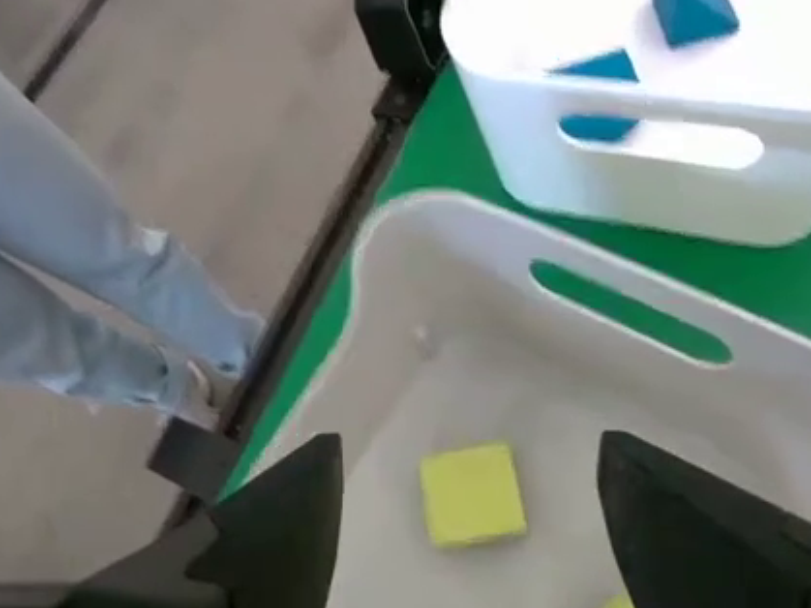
> To make more packing room between the gripper and the blue block at pixel (690, 30), which direction should the blue block at pixel (690, 30) be pushed, as seen from the camera, right or left?
Right
> Quick one: tapping the blue block at pixel (690, 30) to move it farther from the yellow block at pixel (471, 492). right or left side, as seen in the image?
Left
> Once the picture is rotated 180 degrees, which would have the smaller top-origin y pixel value, the blue block at pixel (690, 30) or the yellow block at pixel (471, 492)?
The yellow block
